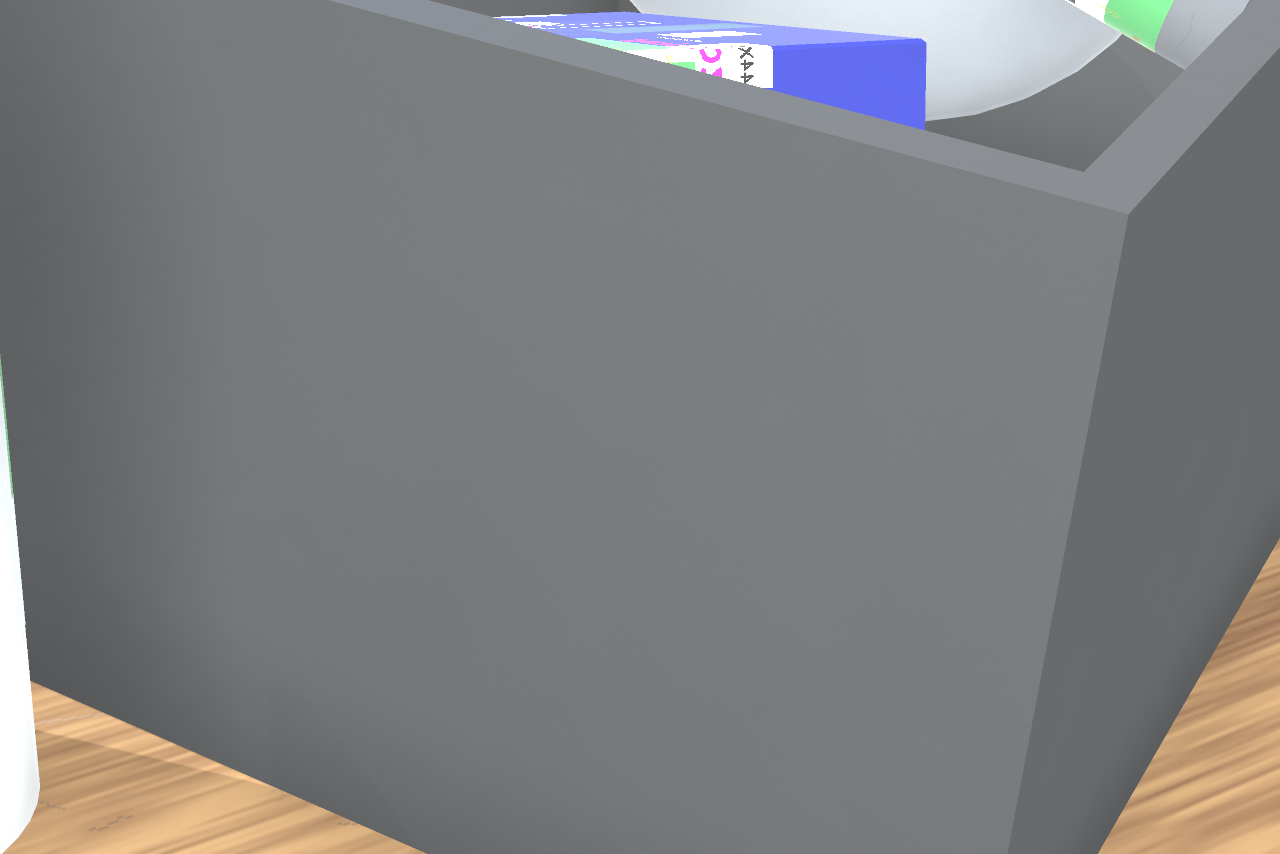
How far into the scene is the point at (66, 710), counting from the camera? Answer in centimetres. Just the number.
47.5

Is the point at (849, 494) nearer to the camera than the point at (920, 2), or the other way round?
point at (849, 494)

Work out how far the point at (1097, 734) is from the camera's viewpoint. Answer in centimetres. Just the number.
41.4

Compute the depth of the point at (1211, 378) in camera coordinates. Answer in centimetres. Just the number.
40.9

